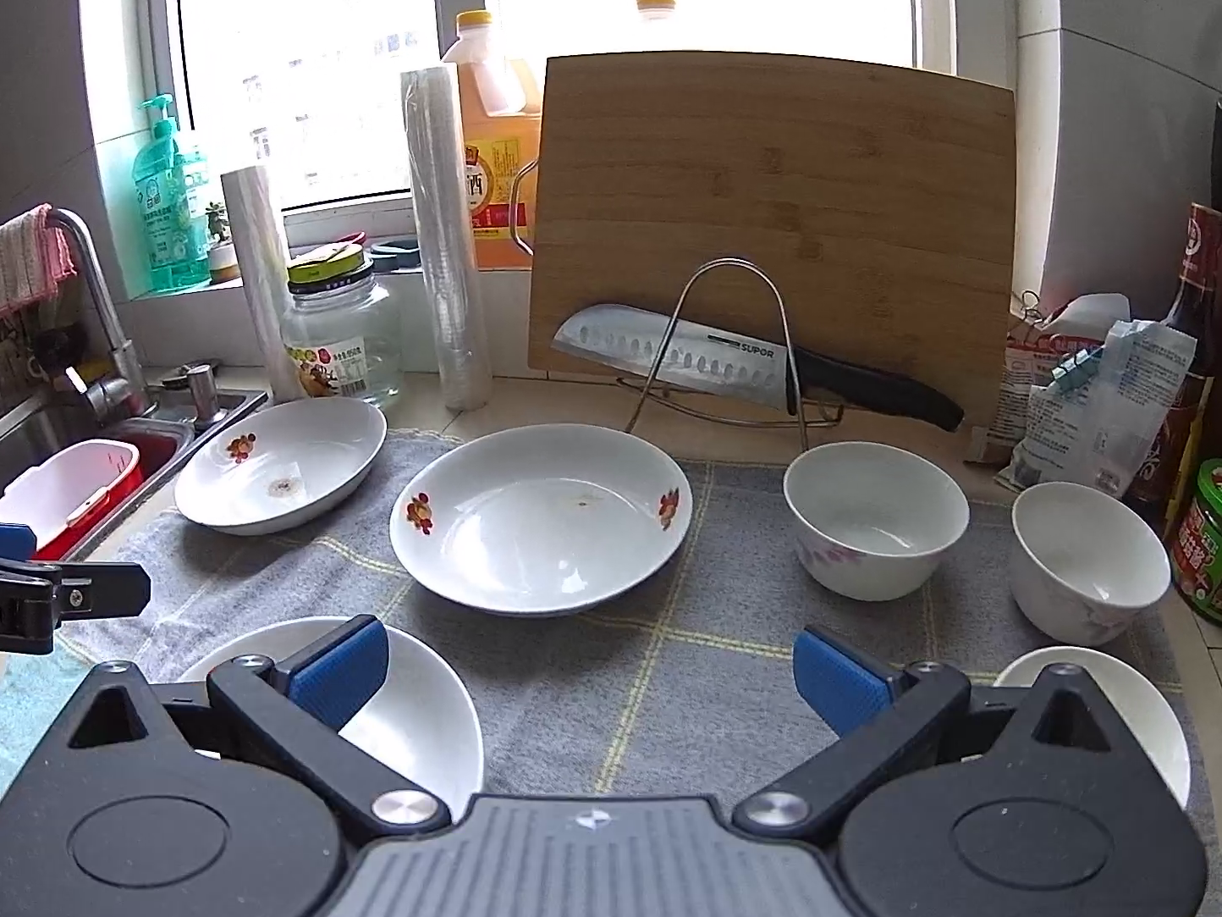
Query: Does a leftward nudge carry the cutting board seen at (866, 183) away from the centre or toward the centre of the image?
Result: toward the centre
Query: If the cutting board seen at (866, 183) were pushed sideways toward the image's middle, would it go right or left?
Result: left
